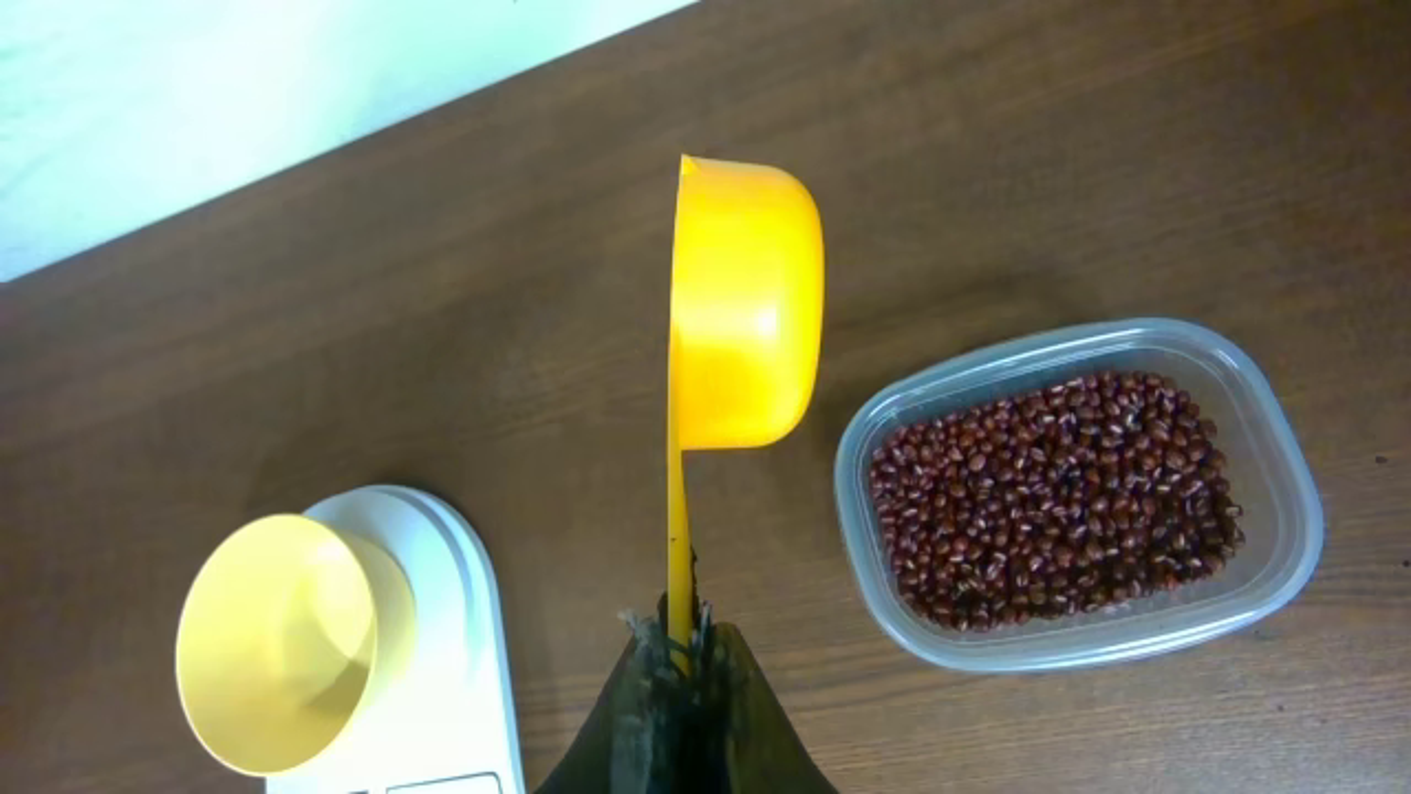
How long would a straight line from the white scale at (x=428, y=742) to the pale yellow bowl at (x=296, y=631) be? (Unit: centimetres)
roughly 9.5 centimetres
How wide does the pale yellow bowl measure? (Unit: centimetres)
roughly 12.2 centimetres
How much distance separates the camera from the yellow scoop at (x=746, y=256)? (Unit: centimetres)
roughly 11.1 centimetres
